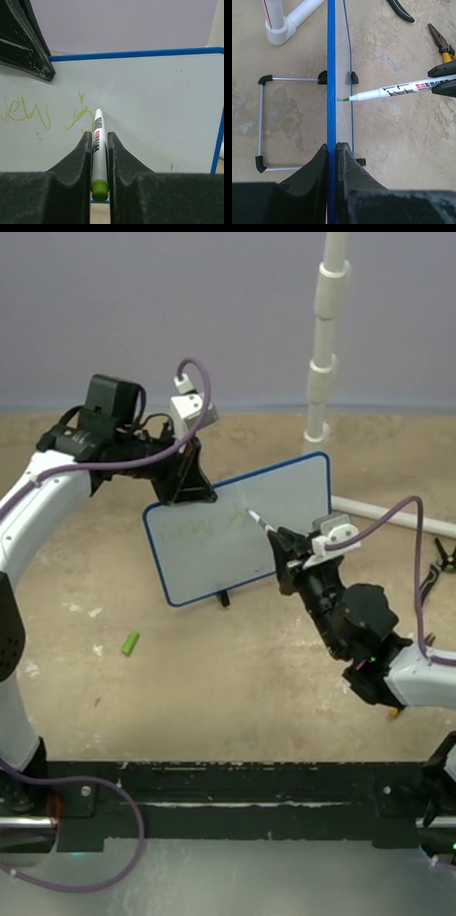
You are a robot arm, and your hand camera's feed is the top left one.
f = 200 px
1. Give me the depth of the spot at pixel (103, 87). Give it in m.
Around 0.22 m.
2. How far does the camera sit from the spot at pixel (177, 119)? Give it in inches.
9 in, roughly.
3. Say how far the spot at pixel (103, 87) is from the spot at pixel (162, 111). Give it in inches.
Around 3 in, point to point.
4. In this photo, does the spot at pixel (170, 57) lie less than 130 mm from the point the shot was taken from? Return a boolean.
false
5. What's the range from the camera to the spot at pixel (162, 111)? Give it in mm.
Around 226 mm.
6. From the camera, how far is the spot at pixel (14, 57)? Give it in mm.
The depth is 197 mm.
